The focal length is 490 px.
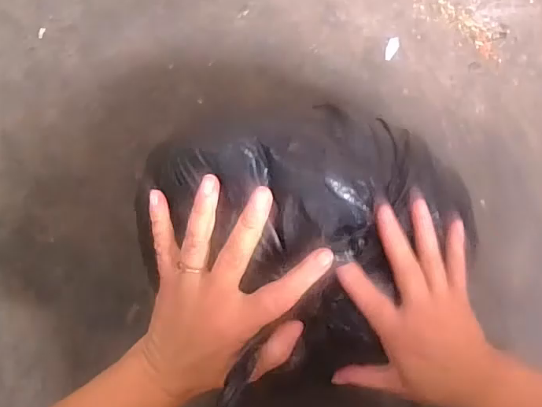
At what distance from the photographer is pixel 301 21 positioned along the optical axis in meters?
0.517

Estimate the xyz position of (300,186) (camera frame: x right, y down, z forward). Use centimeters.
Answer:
(1.8, -1.1, 29.7)

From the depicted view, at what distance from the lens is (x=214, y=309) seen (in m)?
0.302

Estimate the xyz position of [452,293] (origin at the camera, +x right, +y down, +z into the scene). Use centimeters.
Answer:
(13.4, 6.6, 33.7)

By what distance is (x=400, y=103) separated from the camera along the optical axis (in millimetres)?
521

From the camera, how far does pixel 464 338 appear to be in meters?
0.316

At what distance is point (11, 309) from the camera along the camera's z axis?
537 millimetres

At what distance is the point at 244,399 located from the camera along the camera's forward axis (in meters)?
0.539

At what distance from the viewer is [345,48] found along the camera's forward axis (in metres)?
0.517

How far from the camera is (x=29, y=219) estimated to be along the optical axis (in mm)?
531

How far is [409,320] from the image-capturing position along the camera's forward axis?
1.047 ft

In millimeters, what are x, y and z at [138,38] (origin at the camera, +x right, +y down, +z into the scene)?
(-152, -188, 516)
